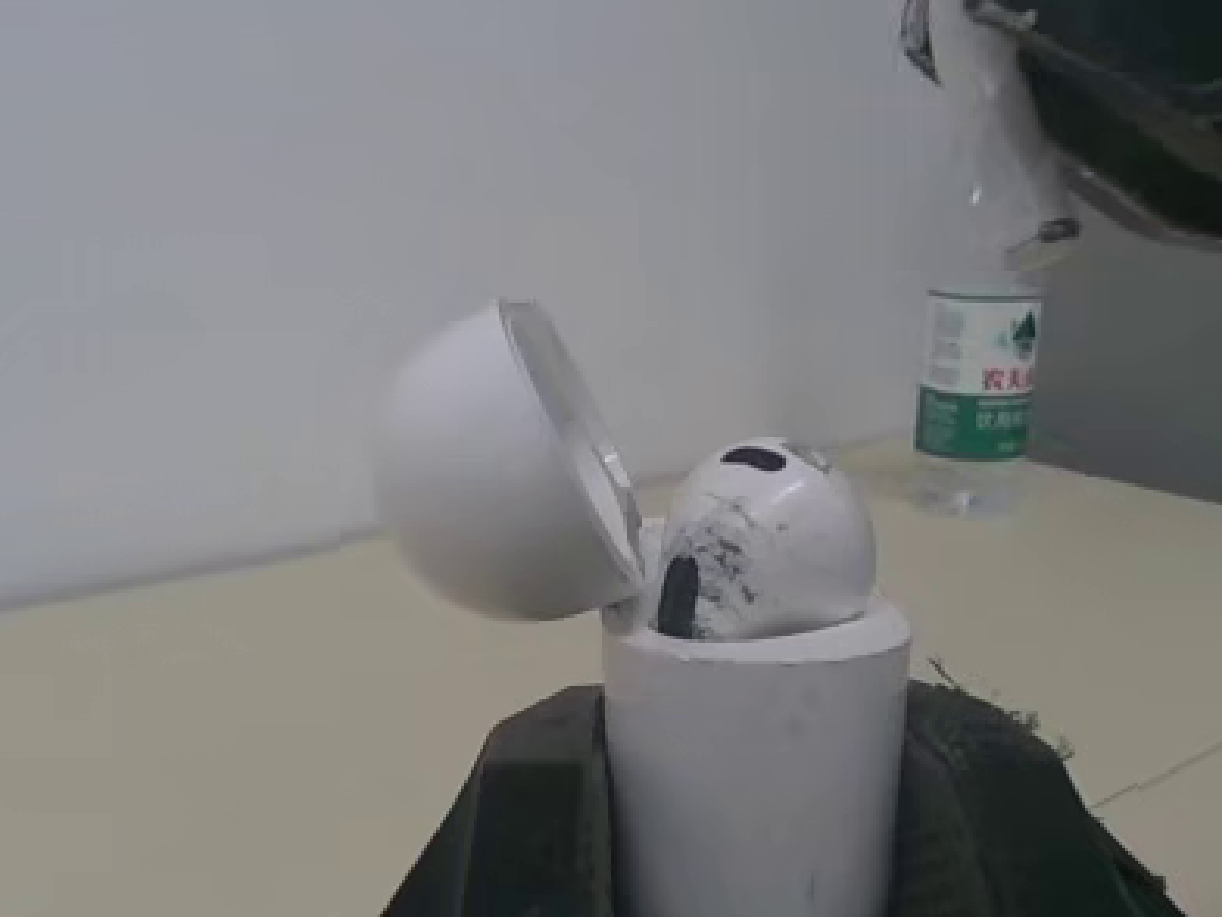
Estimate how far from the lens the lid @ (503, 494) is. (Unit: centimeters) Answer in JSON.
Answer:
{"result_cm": 7.4}
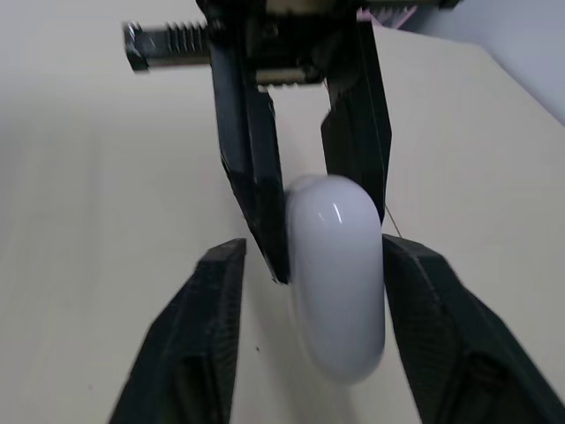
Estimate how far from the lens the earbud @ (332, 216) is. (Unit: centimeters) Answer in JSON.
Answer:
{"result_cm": 8.3}
